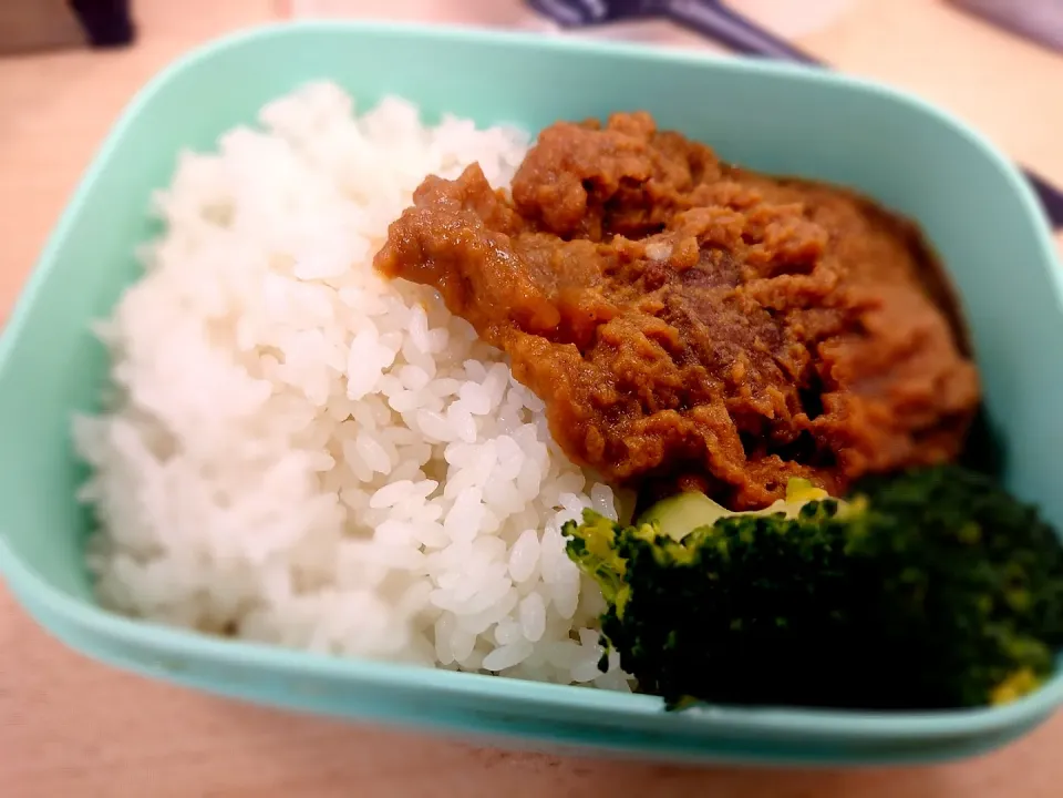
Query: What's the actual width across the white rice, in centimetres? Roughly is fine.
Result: 9 centimetres
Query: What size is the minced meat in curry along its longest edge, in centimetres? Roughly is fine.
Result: 9 centimetres
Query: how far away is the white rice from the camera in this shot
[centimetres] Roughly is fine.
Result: 17 centimetres
